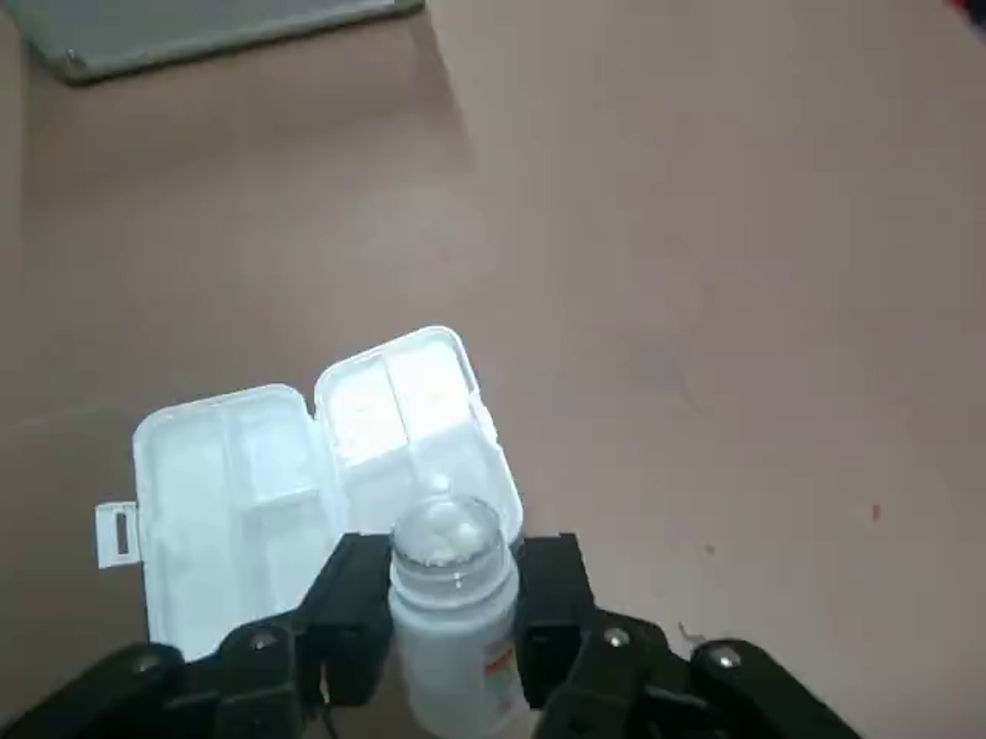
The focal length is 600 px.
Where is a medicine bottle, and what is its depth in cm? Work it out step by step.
Position in the image: (449, 655)
Opposite edges: (390, 607), (516, 604)
Size in pixels = sqrt((516 - 390)**2 + (607 - 604)**2) = 126 px
Real size ~ 2.6 cm
Distance from the camera = focal length * real size / size in pixels = 600 * 2.6 / 126 = 12.4 cm
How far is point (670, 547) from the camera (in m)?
0.263
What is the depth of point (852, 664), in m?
0.242
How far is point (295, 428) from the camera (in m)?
0.274
